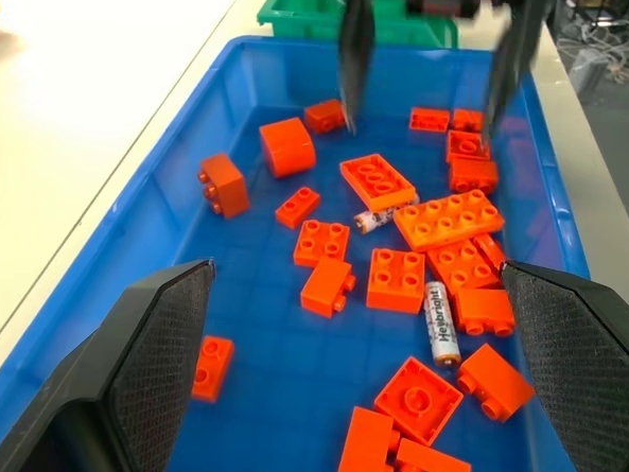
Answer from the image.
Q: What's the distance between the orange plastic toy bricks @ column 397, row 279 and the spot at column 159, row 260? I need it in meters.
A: About 0.136 meters, straight-line.
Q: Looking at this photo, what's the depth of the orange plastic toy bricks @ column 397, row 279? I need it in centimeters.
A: Approximately 22.6 centimeters.
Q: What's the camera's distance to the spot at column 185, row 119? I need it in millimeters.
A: Roughly 259 millimeters from the viewpoint.
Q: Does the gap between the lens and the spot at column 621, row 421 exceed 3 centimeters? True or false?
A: true
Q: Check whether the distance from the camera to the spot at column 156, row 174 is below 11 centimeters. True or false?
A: false
